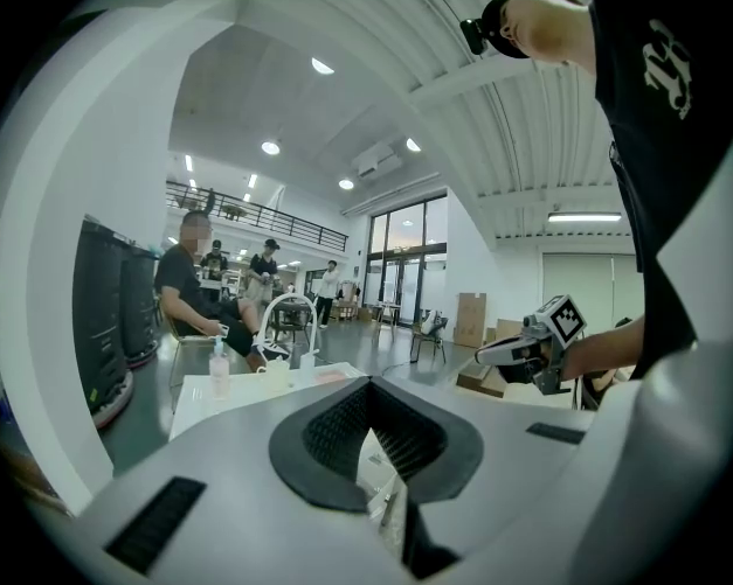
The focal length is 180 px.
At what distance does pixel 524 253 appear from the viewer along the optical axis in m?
3.253

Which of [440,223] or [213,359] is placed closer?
[213,359]

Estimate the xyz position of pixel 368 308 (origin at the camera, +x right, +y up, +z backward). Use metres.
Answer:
(0.086, -0.595, -6.352)

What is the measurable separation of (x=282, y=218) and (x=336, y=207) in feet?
8.005

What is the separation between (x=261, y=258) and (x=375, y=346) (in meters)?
2.448

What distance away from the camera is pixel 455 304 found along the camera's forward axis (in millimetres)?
4290

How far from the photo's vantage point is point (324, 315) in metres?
4.289

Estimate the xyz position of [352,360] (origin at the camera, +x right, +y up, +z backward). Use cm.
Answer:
(-19.3, -94.1, -234.7)

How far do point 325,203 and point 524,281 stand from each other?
24.166ft

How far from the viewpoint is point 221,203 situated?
178.44 inches

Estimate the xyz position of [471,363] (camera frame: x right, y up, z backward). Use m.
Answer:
(1.859, -1.266, -2.732)

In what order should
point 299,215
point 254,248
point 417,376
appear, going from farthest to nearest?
point 299,215, point 254,248, point 417,376

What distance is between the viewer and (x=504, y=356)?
9.24 inches

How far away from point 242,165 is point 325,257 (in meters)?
4.583

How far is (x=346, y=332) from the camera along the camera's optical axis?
162.17 inches

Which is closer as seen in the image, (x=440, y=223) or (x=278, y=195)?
(x=440, y=223)

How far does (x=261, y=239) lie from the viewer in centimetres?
531.2

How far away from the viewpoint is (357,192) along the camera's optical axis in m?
6.608

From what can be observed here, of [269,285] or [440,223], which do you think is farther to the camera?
[440,223]

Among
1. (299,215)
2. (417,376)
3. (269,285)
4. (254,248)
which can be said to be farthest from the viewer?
(299,215)

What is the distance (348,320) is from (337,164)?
18.022 feet

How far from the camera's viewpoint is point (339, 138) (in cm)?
431.8

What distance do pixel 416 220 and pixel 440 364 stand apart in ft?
16.097
